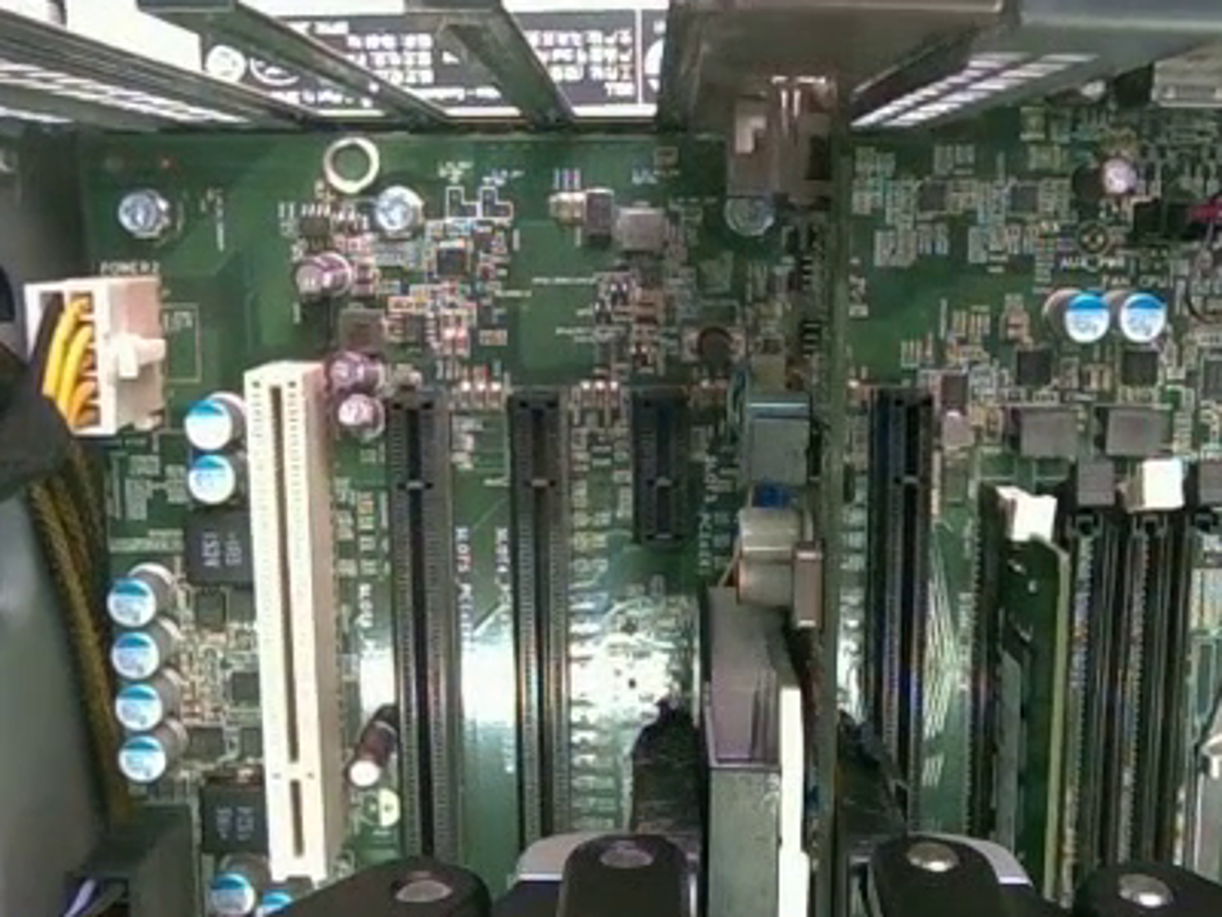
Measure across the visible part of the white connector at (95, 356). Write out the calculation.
Real size ~ 2.4 cm
Endpoints: (91, 278), (100, 436)
Size in the image = sqrt((100 - 91)**2 + (436 - 278)**2) = 158 px
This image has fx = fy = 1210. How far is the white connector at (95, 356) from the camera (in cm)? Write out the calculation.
Depth = focal length * real size / size in the image = 1210 * 2.4 / 158 = 18.4 cm
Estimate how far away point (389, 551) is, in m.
0.206
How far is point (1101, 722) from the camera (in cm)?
21.5
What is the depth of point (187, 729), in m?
0.208
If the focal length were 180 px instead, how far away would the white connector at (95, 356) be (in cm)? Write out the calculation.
Depth = focal length * real size / size in the image = 180 * 2.4 / 158 = 2.7 cm
